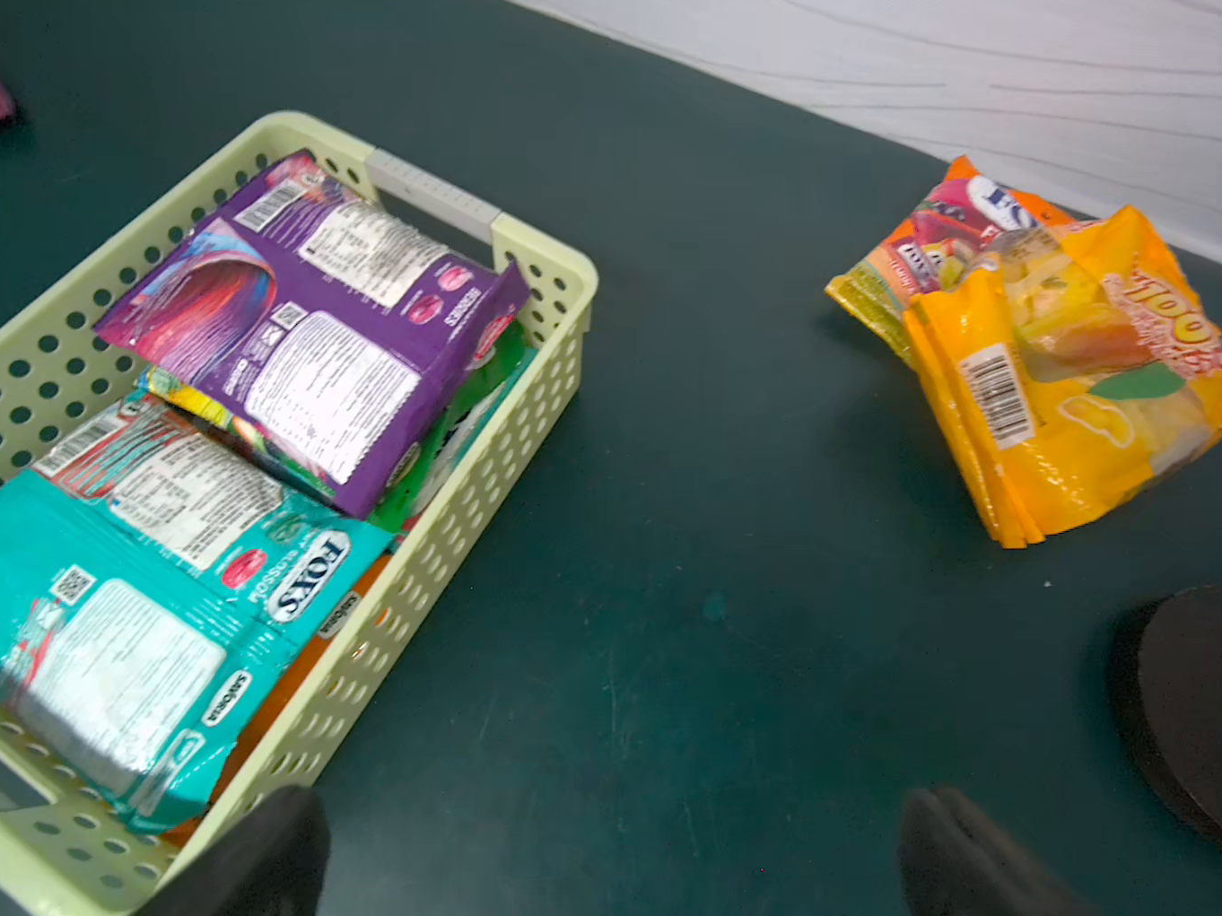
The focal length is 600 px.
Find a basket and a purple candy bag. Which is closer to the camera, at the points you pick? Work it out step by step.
Basket: at (102, 880), depth ≈ 19.5 cm
Purple candy bag: at (324, 319), depth ≈ 29.3 cm
Comparison: 19.5 < 29.3
Answer: basket
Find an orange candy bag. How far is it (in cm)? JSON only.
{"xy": [970, 211], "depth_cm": 40.3}
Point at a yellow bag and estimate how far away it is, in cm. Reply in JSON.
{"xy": [1083, 383], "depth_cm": 31.2}
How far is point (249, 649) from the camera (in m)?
0.251
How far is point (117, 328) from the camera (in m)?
0.290
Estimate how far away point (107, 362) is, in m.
0.305
